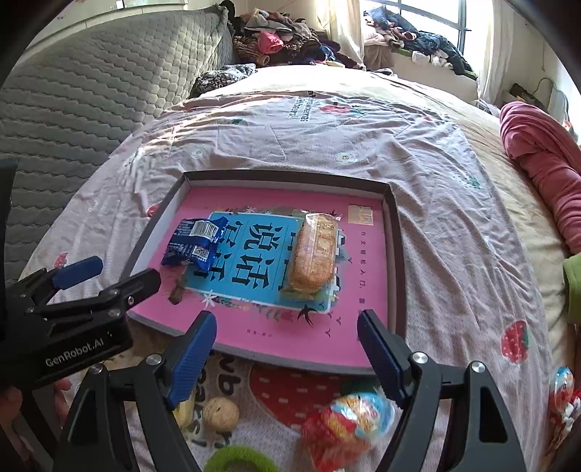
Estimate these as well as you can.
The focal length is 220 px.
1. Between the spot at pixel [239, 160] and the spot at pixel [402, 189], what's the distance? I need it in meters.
0.259 m
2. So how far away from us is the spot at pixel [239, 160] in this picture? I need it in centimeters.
33.7 cm
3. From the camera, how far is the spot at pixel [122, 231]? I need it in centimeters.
29.1 cm
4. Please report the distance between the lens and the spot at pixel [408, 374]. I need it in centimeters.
6.9 cm
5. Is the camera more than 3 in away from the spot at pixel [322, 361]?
yes
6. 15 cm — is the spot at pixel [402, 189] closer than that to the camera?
no
